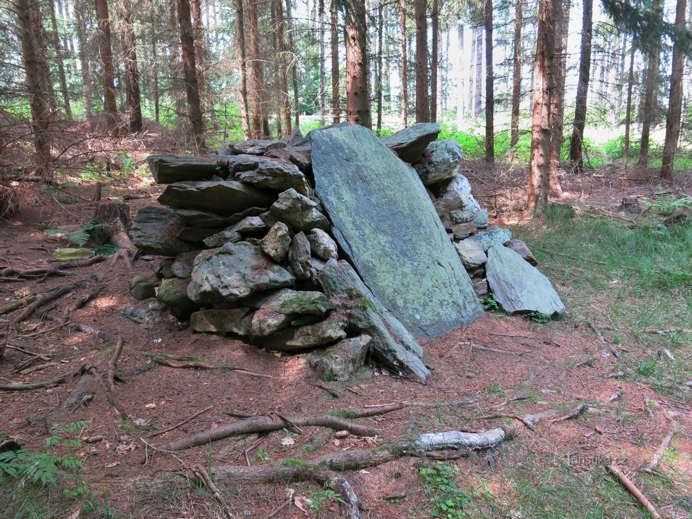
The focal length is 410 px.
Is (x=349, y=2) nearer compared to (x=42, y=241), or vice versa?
(x=349, y=2)

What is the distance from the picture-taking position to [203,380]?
11.3 ft

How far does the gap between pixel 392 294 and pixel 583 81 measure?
36.6 feet

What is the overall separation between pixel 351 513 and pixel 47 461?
5.37 feet

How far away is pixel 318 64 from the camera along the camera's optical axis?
15867 mm

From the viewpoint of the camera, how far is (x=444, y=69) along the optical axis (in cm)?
3488

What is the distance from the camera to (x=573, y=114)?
1228cm

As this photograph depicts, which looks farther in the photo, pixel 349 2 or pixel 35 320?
pixel 349 2

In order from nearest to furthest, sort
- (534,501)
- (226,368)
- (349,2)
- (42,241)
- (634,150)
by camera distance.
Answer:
(534,501), (226,368), (349,2), (42,241), (634,150)

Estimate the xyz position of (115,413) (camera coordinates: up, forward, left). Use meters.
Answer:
(-1.09, 2.94, 1.64)

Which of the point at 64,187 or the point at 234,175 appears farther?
the point at 64,187

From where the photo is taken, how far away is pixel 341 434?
9.33 feet

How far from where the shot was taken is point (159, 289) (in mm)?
4414

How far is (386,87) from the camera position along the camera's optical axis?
65.4ft

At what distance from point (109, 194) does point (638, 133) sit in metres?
16.1

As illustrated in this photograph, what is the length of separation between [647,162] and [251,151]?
480 inches

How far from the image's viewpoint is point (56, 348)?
12.9ft

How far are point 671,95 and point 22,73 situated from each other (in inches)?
568

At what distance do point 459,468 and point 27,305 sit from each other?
479cm

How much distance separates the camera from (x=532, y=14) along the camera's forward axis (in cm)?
1588

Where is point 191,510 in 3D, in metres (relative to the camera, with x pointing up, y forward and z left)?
(-1.26, 2.08, 0.77)

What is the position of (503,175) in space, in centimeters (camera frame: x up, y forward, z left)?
(213, 1043, -395)

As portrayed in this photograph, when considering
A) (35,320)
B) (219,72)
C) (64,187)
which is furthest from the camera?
(219,72)
